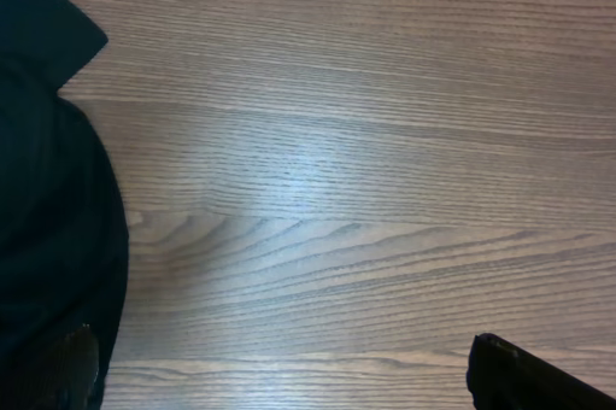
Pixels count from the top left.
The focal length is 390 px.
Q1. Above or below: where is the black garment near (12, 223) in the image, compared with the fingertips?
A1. above

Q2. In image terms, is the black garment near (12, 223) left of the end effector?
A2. yes

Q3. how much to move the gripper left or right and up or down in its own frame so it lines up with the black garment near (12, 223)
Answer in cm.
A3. left 20.2 centimetres / down 6.4 centimetres

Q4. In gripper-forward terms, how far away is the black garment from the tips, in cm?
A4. around 18.2 centimetres

